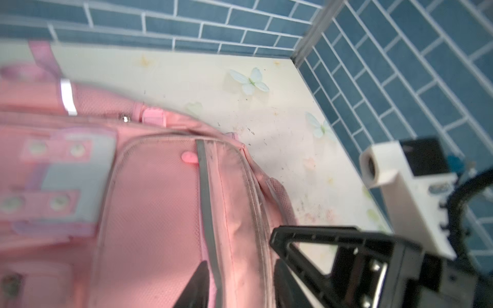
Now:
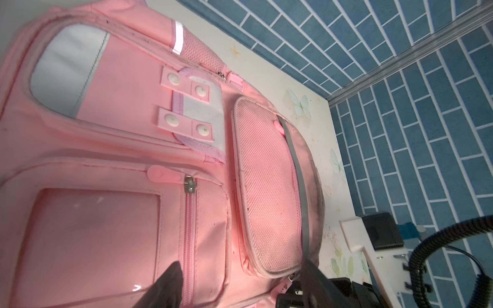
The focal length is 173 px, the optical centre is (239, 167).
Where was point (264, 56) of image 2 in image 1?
[191, 48]
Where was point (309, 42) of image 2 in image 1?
[229, 9]
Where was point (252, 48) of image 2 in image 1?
[173, 47]
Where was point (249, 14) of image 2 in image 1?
[143, 15]
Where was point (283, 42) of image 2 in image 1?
[201, 23]
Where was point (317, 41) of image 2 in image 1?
[238, 2]
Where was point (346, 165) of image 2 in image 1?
[335, 122]
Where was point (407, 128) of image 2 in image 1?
[390, 49]
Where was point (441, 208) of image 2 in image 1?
[462, 132]
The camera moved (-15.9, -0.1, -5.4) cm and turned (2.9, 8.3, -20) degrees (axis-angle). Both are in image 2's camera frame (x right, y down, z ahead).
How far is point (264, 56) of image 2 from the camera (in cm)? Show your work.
In image 1: (191, 48)
Lens distortion: small, but non-square pixels can throw off triangulation
Depth ≈ 50.8 cm
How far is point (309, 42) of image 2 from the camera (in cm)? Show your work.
In image 1: (229, 9)
Lens distortion: small, but non-square pixels can throw off triangulation
Depth ≈ 48.1 cm
